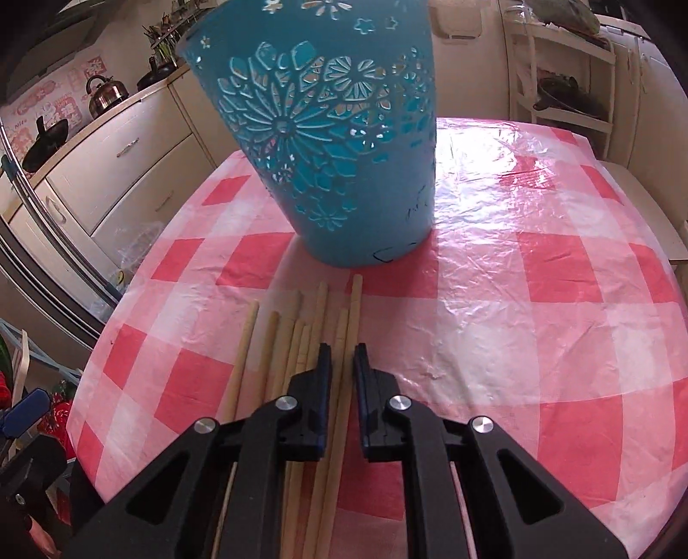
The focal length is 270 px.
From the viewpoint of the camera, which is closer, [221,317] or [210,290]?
[221,317]

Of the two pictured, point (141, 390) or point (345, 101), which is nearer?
point (345, 101)

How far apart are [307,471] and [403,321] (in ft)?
0.294

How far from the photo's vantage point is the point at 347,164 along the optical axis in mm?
104

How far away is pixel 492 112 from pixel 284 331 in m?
1.126

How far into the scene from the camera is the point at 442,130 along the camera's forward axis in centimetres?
25.8

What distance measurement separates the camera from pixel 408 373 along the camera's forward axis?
118 millimetres

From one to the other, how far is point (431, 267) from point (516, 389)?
3.37 inches

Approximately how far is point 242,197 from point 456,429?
0.287m

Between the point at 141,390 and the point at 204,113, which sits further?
the point at 204,113

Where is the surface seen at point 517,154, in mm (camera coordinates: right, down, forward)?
(176, -136, 200)

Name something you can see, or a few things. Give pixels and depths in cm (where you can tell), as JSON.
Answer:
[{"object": "low white stool", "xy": [645, 207]}, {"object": "chopsticks", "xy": [296, 340], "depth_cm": 14.5}, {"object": "basket", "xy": [326, 142], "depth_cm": 9.4}, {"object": "table", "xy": [559, 301], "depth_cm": 11.2}]

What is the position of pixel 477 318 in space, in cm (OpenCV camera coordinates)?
(6.9, 1.6, 12.4)

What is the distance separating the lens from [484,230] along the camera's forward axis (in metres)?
0.157

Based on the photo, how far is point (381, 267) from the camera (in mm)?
162

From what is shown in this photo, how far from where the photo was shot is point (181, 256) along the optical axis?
23.3 centimetres

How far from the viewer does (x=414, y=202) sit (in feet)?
0.438

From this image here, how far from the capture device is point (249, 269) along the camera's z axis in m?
0.192
